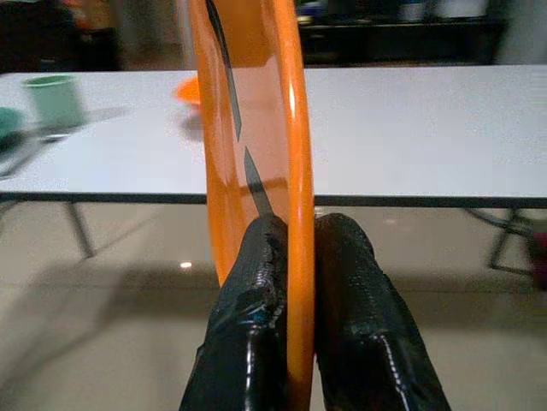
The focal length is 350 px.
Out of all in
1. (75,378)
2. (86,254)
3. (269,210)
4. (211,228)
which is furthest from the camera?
(86,254)

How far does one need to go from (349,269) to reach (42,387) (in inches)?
44.24

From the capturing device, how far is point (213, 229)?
0.698ft

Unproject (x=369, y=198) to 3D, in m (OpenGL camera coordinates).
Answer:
(0.111, 0.003, -0.392)

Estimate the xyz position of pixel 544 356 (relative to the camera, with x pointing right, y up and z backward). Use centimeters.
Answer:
(71.2, -40.4, -90.3)

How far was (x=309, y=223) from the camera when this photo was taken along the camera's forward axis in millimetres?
64

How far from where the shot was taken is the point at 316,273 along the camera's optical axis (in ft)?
0.232

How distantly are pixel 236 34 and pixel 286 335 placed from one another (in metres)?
0.107

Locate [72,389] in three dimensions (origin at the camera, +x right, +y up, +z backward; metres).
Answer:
(-0.507, -0.479, -0.887)

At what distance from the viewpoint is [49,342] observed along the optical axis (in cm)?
100.3

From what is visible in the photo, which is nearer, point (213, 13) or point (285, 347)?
point (285, 347)

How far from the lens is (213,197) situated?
0.211m

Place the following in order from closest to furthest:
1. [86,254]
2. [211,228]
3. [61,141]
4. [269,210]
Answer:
[269,210] < [211,228] < [61,141] < [86,254]

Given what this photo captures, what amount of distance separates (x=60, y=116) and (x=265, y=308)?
0.657 m

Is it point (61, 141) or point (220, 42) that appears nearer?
point (220, 42)

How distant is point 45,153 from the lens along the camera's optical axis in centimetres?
51.1

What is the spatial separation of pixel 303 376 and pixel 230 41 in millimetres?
119

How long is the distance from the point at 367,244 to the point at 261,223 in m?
0.025

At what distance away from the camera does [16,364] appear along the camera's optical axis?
954mm

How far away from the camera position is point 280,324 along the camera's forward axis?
60 millimetres

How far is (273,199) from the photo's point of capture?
0.113m

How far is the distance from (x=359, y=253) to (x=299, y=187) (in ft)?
0.064

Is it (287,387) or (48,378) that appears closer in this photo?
(287,387)
